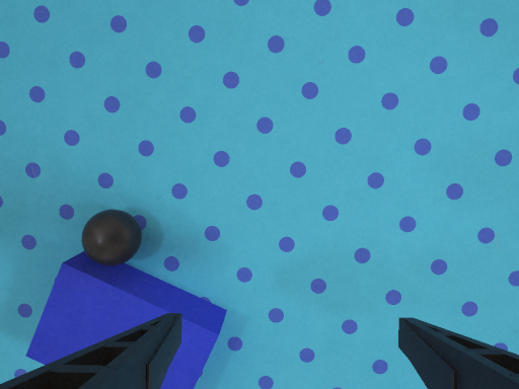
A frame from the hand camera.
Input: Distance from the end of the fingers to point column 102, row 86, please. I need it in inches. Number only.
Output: 5.8
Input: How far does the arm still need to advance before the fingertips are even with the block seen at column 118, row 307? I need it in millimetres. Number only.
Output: 50
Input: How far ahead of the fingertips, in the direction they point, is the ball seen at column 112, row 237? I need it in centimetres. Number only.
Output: 4.7
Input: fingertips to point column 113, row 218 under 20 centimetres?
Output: yes
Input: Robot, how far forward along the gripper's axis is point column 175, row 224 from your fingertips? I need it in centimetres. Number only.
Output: 7.2
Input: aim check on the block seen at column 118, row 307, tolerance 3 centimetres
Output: no
